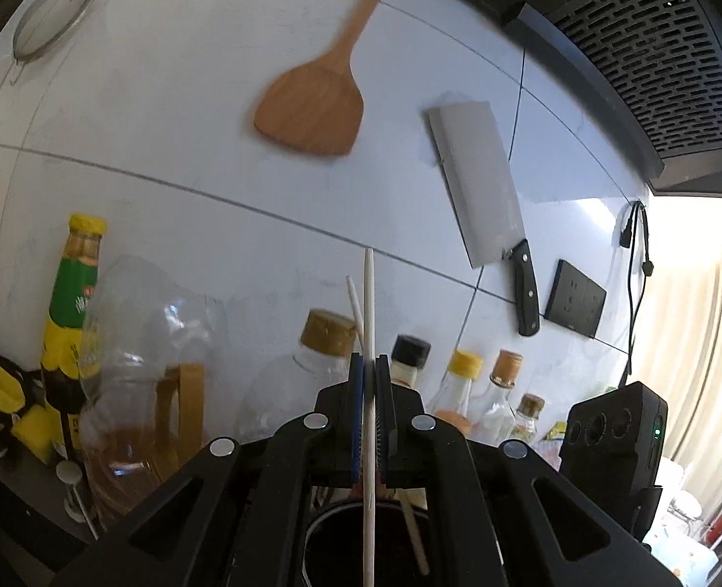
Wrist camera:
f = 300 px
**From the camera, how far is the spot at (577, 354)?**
Approximately 41.0 cm.

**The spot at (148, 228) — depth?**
Approximately 21.8 cm.

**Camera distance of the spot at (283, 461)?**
Approximately 6.6 cm.

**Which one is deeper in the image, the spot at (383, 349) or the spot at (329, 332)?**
The spot at (383, 349).

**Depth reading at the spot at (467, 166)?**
Approximately 28.4 cm.

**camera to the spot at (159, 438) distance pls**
Approximately 14.6 cm.

